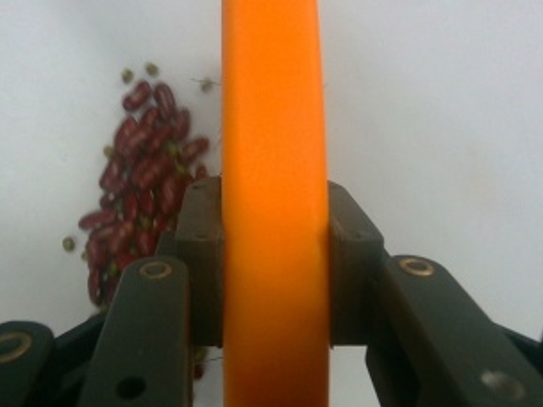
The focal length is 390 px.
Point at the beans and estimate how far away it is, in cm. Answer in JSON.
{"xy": [136, 188], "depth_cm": 15.7}
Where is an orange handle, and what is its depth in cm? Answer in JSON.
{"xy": [274, 134], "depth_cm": 6.9}
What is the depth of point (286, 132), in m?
0.070
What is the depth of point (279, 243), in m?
0.068
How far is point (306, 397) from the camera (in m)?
0.076
